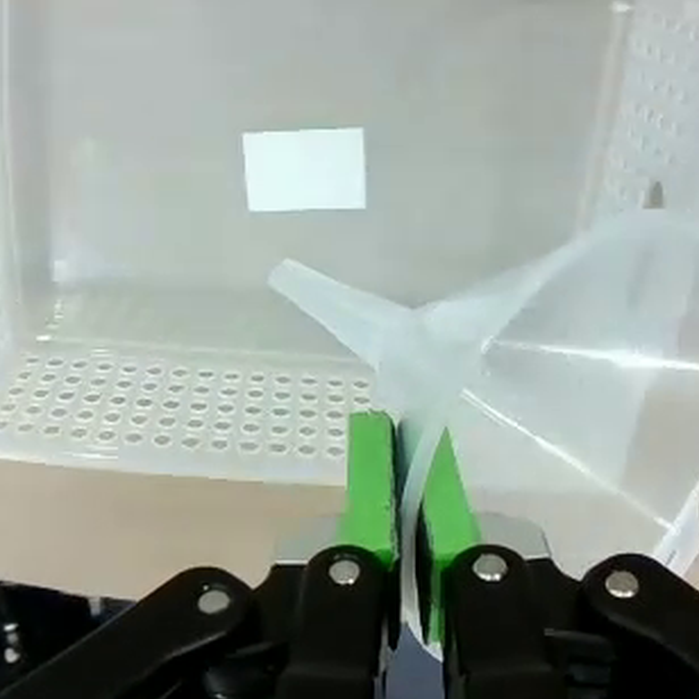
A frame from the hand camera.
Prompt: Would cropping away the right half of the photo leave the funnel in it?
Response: no

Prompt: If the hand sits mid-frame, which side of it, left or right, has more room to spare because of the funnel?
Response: left

